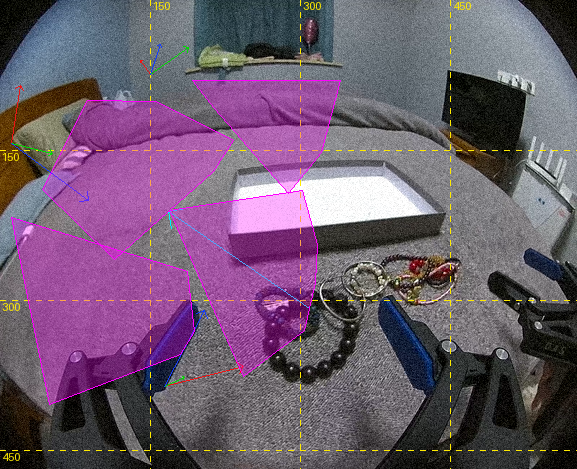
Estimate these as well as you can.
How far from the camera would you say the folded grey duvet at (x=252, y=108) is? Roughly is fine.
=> Maybe 29 inches.
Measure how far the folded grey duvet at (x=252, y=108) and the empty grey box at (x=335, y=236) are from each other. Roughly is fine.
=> I'd say 28 inches.
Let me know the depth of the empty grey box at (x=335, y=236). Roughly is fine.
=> Estimated at 10 inches.
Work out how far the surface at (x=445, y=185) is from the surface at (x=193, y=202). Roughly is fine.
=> That's roughly 20 inches.
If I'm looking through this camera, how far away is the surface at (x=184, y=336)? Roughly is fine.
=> Looks like 3 inches.
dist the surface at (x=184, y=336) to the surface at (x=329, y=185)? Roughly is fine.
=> About 14 inches apart.
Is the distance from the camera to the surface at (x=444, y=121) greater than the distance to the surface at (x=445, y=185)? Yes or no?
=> Yes
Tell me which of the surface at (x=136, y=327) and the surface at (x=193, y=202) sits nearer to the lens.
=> Going with the surface at (x=136, y=327).
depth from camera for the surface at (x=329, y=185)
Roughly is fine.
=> Maybe 15 inches.
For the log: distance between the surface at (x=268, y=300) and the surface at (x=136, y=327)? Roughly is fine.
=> 6 inches
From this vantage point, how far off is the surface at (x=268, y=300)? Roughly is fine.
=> 8 inches.
